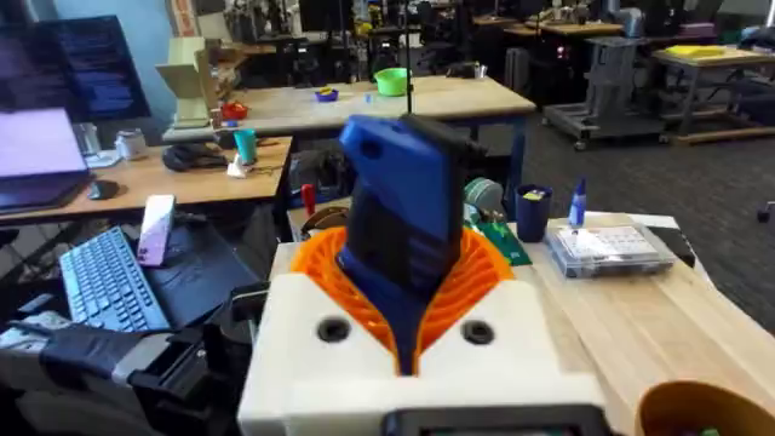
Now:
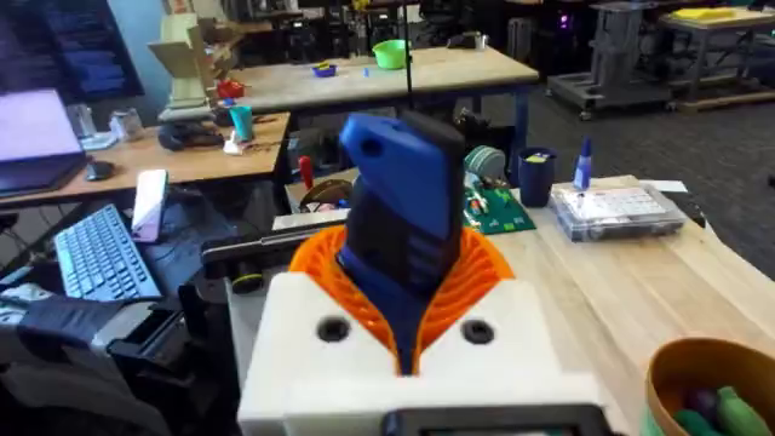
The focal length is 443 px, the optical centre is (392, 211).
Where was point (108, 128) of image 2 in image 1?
[113, 147]
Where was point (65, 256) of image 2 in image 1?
[71, 277]
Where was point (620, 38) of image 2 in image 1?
[615, 71]
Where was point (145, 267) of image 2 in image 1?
[151, 291]
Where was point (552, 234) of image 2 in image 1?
[548, 270]
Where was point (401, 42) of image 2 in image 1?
[402, 71]
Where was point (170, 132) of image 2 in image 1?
[173, 152]
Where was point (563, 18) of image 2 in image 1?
[560, 49]
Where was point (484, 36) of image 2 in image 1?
[483, 67]
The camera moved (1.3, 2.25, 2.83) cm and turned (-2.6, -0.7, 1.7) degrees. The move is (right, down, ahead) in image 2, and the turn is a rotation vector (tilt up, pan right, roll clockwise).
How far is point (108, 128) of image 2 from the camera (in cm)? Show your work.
Same point in image 1: (113, 147)
Lens distortion: small
Without the rotation = (113, 147) rotated by (2.6, 0.7, -1.7) degrees = (116, 135)
Shift in x = 116 - 108 = 8 px, too small to triangulate
Depth by eye ~ 191.0 cm
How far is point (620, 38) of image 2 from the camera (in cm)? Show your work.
Same point in image 1: (615, 71)
Lens distortion: small
Without the rotation = (615, 71) rotated by (2.6, 0.7, -1.7) degrees = (621, 41)
Shift in y = 41 - 38 = 3 px, too small to triangulate
Depth by eye ~ 362.1 cm
